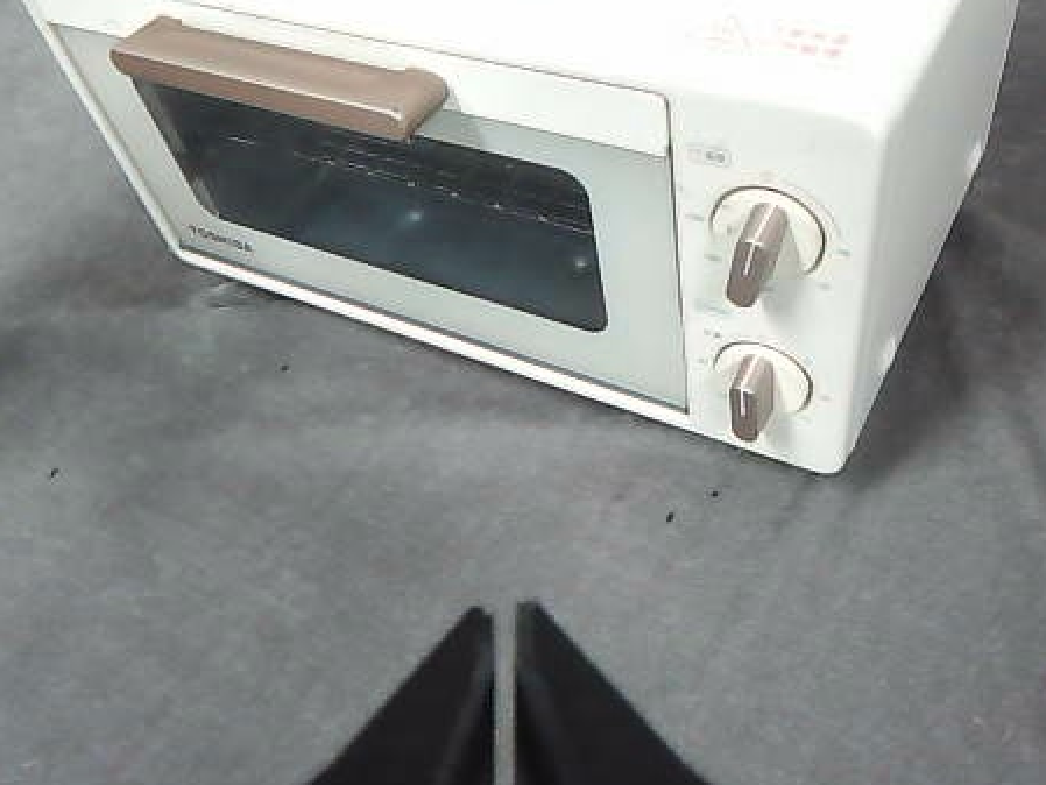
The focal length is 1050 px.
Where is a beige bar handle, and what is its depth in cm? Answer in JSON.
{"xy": [311, 87], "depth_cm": 36.3}
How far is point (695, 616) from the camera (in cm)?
42.0
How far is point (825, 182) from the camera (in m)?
0.307
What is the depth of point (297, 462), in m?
0.504
